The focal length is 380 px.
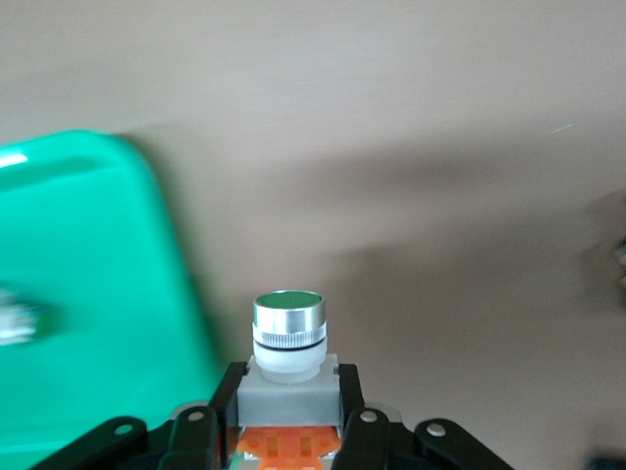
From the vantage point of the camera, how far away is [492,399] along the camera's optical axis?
26.6 cm

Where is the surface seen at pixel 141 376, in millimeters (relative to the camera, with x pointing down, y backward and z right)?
(110, -296, -133)

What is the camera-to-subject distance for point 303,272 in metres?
0.254

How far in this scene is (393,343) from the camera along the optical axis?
0.262 m

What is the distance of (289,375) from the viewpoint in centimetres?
13.3

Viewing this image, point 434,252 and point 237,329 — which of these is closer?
point 434,252

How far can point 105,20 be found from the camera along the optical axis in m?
0.222

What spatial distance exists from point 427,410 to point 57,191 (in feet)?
0.983

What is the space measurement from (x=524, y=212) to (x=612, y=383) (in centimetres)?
13.7

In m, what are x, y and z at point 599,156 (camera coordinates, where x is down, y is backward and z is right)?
(-0.043, -0.211, 0.160)

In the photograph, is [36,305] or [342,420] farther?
[36,305]

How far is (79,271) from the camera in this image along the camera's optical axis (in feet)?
0.899

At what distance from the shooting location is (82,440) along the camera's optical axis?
0.103 meters

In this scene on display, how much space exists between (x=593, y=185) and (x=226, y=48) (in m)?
0.223

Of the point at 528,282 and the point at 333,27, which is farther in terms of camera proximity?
the point at 528,282

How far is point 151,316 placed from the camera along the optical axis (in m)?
0.277

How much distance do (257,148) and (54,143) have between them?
4.55 inches

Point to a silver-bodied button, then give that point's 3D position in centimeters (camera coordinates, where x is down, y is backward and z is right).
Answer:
(289, 339), at (3.6, -13.1, -0.8)
